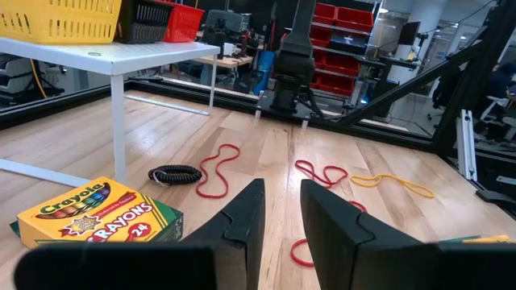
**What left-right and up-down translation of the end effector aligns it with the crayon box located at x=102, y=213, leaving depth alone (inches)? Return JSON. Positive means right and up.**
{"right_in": -5.4, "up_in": -2.6}

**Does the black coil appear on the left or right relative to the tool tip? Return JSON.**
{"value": "left"}

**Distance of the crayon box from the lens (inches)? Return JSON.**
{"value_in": 8.1}

